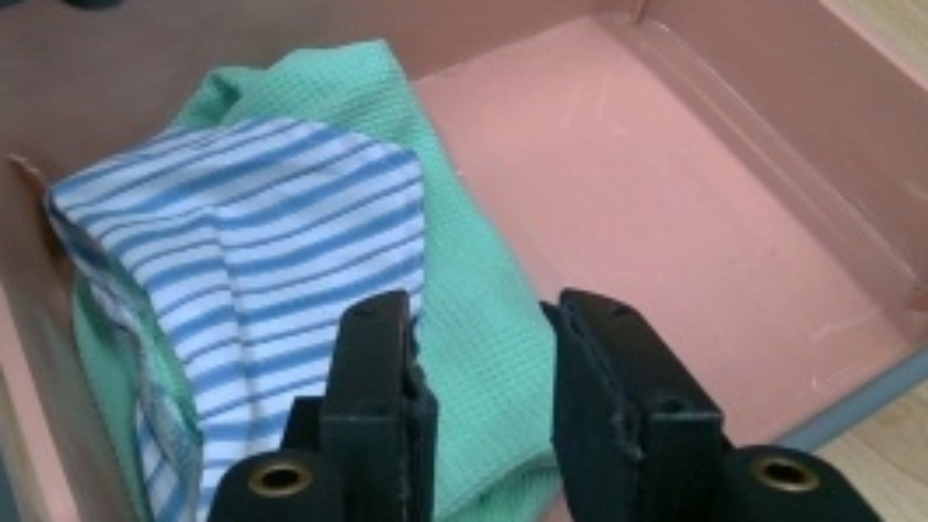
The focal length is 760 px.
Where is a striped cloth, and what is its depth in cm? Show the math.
Pixel: (243, 225)
Opposite edges: (138, 355), (423, 258)
Size in the image = sqrt((423 - 138)^2 + (355 - 258)^2) = 301 px
Real size ≈ 8.2 cm
Distance = focal length * real size / size in the image = 760 * 8.2 / 301 = 20.7 cm
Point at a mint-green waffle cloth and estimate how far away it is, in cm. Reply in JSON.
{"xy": [485, 334], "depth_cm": 20.8}
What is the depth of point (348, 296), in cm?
21.5
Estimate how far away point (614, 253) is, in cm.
25.2
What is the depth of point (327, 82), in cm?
23.0
